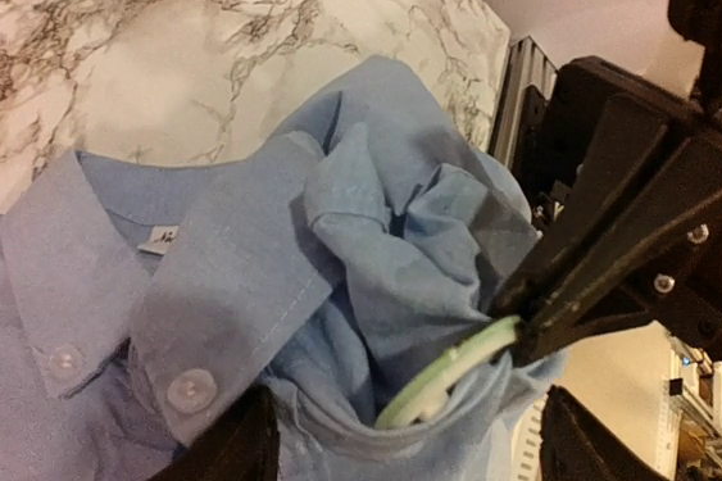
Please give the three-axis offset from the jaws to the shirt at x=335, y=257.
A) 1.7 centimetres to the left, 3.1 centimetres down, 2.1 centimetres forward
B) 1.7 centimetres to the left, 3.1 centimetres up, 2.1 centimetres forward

B

